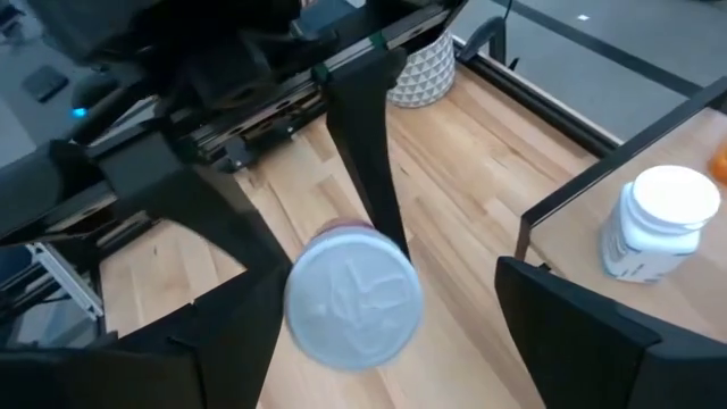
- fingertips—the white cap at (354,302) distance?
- about 0.017m
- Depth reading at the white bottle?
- about 0.208m
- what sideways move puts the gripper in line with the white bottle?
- 0.165m right
